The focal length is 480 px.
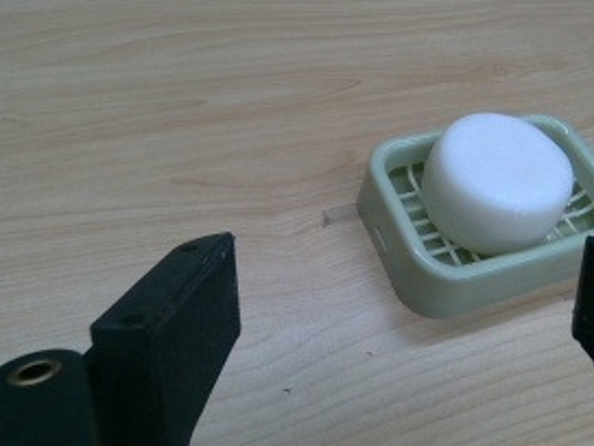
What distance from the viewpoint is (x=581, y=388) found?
193mm

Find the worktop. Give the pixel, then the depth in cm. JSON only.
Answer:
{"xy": [119, 106], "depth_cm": 28.4}

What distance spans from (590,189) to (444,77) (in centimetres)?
12.8

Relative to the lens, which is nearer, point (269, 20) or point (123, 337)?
point (123, 337)

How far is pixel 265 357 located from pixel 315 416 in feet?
0.105

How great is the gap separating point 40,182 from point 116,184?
36 mm

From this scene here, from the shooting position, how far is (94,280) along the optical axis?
22.1 centimetres

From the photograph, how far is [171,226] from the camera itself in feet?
0.782

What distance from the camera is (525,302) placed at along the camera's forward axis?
0.217m

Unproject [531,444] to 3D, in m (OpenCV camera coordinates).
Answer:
(0.096, 0.091, 0.180)

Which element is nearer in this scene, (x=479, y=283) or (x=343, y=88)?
(x=479, y=283)

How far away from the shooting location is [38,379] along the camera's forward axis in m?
0.066

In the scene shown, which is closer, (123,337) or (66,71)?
(123,337)

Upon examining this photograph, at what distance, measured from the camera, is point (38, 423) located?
2.27 inches

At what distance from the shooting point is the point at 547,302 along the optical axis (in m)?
0.217

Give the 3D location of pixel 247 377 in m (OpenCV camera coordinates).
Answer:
(-0.019, 0.063, 0.196)

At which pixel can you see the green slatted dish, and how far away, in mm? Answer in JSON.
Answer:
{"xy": [394, 200], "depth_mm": 210}

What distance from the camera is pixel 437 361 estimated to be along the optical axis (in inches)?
7.87

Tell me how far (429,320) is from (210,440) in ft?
0.342

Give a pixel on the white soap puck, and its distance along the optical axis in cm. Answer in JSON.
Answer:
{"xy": [496, 182], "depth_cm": 19.3}
